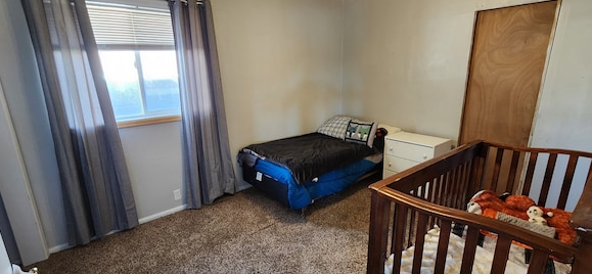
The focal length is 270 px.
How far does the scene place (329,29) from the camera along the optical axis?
359cm

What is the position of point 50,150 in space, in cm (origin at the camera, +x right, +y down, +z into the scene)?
(-182, 10, 197)

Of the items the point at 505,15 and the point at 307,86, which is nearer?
the point at 505,15

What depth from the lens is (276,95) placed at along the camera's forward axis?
10.6 feet

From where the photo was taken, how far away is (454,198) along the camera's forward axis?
1.85 meters

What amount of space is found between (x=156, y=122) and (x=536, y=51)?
3.31 meters

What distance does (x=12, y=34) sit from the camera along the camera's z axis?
1.75 meters

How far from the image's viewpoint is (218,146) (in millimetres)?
2739

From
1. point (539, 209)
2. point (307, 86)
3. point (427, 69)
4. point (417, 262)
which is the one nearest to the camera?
point (417, 262)

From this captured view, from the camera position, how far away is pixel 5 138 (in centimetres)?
173

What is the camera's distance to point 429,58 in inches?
115

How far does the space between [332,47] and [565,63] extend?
233cm

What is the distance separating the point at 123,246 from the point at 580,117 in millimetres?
3737

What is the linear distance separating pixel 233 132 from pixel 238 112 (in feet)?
0.72

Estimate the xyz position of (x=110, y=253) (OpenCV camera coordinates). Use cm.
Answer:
(-144, 90, 207)

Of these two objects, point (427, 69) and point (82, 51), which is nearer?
point (82, 51)

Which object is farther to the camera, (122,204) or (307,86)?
(307,86)

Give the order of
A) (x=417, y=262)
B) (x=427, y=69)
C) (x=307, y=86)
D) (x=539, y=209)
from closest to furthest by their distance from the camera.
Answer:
(x=417, y=262)
(x=539, y=209)
(x=427, y=69)
(x=307, y=86)

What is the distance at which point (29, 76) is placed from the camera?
1826 millimetres

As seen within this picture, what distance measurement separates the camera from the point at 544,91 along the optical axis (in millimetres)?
2248

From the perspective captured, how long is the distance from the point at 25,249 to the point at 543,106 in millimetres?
4165

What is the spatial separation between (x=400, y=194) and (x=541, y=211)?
1142 mm

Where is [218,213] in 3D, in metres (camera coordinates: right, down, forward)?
(-0.76, 0.75, 2.62)
